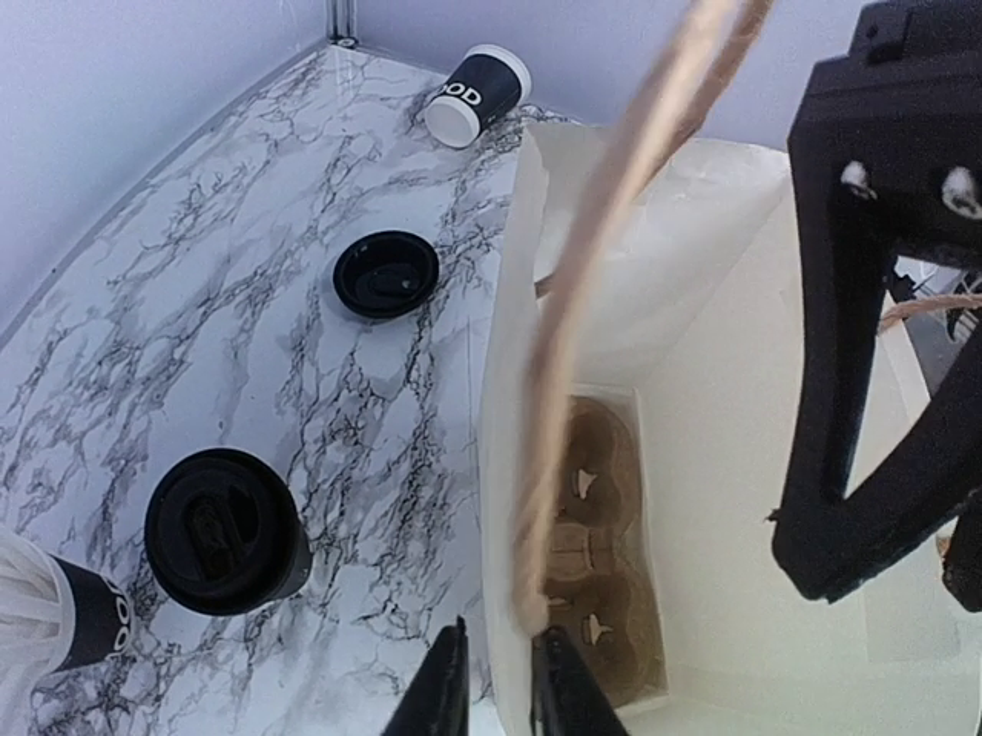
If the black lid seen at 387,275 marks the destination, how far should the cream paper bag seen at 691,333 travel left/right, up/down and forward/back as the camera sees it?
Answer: 21.2 centimetres to the left, 6.3 centimetres up, 14.2 centimetres forward
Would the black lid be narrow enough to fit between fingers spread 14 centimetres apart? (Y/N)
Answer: Y
